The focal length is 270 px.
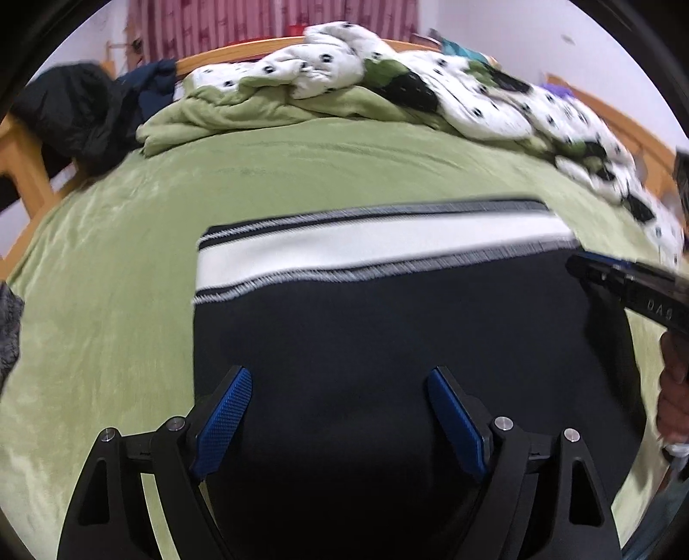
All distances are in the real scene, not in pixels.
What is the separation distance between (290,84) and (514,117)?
0.56 metres

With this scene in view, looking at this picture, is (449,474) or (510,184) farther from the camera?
(510,184)

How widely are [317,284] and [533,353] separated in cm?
13.0

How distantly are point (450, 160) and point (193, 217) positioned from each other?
390 millimetres

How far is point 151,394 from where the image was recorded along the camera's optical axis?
134 mm

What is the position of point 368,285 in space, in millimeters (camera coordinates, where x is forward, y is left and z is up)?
(146, -16, 8)

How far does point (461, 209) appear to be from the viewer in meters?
0.17

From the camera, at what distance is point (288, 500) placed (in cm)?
8.5

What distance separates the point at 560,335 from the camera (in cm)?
12.2

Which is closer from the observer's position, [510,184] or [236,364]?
[236,364]

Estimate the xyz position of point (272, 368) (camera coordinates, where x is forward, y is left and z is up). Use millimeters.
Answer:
(120, 32, -33)

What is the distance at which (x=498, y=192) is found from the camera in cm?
31.9

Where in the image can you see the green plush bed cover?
(107, 310)

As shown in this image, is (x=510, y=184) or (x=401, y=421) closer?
(x=401, y=421)

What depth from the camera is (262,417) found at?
105mm

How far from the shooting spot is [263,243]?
6.11 inches

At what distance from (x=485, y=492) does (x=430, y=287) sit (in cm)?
11.5

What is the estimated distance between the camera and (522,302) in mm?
136

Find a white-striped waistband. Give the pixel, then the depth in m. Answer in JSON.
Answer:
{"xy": [387, 243], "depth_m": 0.157}
